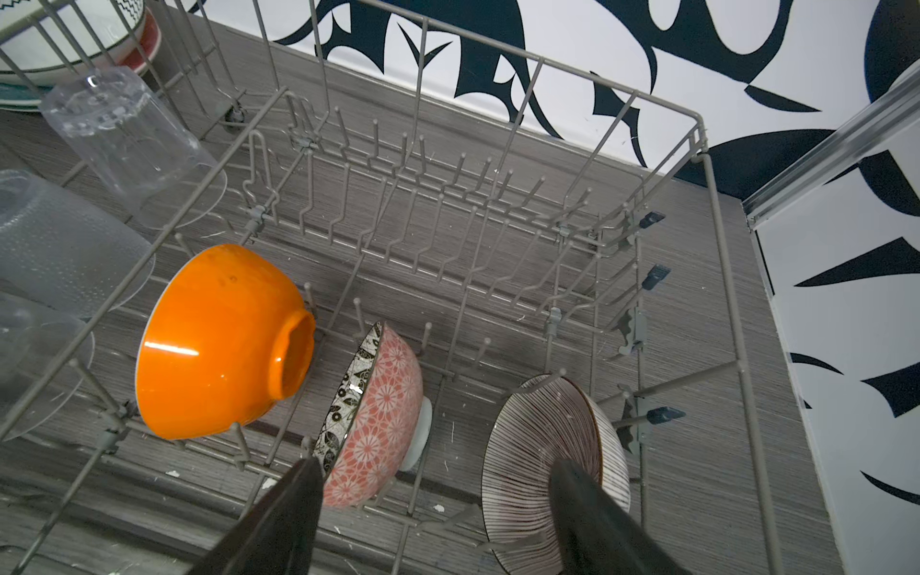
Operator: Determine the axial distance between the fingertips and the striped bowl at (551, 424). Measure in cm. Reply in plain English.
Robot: 9.9 centimeters along the approach axis.
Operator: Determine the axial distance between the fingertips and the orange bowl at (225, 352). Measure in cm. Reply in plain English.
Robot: 7.3 centimeters along the approach axis.
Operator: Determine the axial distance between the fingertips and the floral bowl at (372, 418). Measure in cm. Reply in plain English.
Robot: 5.8 centimeters along the approach axis.
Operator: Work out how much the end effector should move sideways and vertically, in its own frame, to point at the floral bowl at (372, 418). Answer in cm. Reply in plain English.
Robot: It's 3.8 centimeters left and 4.1 centimeters down.
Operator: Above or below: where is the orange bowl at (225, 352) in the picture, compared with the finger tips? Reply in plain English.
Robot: In the picture, the orange bowl at (225, 352) is above the finger tips.
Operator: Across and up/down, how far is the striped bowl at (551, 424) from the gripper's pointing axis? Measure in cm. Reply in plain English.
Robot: You'd move 7.4 centimeters right and 8.9 centimeters down.
